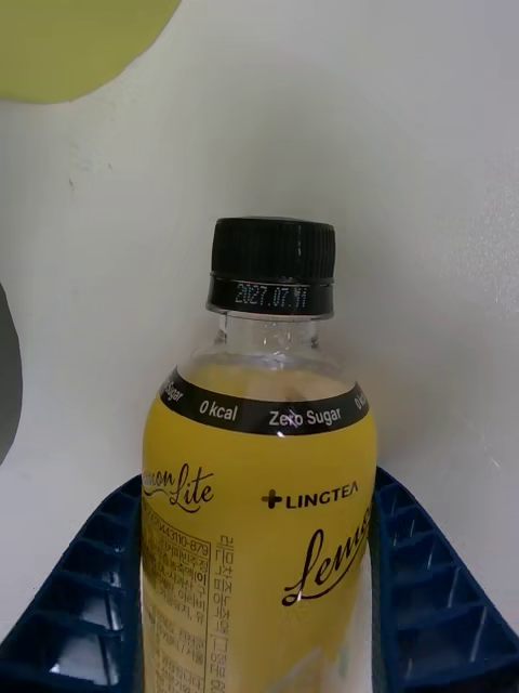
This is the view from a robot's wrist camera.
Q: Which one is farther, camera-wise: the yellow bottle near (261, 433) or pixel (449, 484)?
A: pixel (449, 484)
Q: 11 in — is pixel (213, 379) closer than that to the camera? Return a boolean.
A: True
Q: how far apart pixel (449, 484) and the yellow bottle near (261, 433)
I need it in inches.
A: 2.7
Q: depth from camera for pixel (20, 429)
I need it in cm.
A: 20.9
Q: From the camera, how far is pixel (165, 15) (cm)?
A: 13.7
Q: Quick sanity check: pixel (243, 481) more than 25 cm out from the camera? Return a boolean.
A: False
